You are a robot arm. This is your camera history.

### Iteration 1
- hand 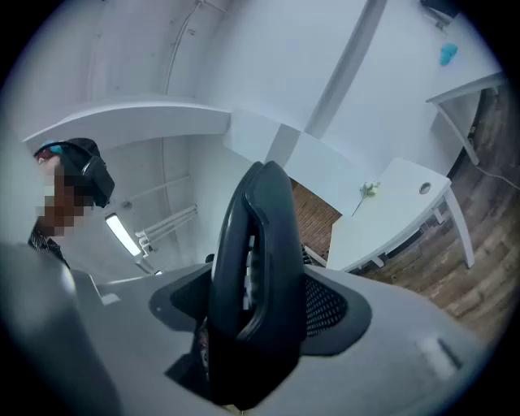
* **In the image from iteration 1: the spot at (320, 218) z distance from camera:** 119.4 cm

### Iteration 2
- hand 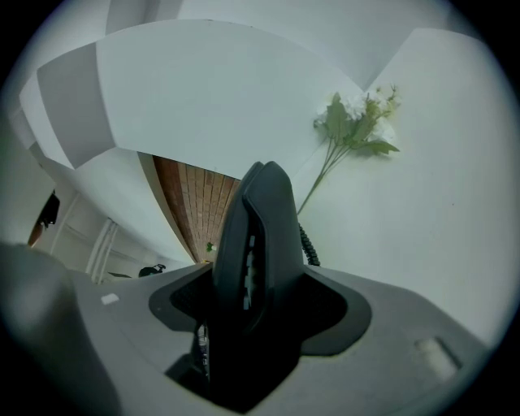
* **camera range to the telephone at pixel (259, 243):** 8.9 cm
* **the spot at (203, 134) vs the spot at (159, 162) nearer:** The spot at (203, 134)
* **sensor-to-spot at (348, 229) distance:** 21.5 cm

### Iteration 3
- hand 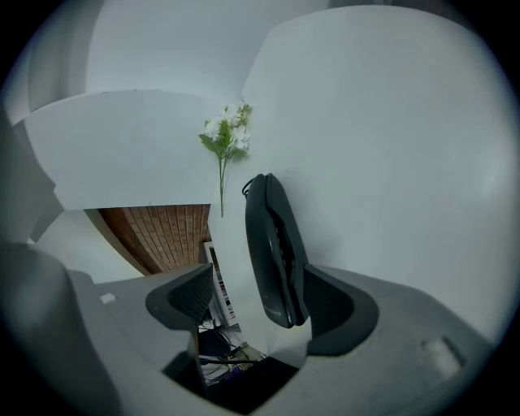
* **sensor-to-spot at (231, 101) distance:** 28.0 cm
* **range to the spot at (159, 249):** 82.9 cm
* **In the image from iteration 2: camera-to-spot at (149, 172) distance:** 49.8 cm
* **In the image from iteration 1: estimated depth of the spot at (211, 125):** 80.6 cm
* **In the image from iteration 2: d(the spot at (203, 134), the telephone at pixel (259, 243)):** 36.1 cm
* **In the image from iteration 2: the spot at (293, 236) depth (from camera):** 9.8 cm
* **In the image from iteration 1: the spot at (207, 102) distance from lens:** 103.7 cm
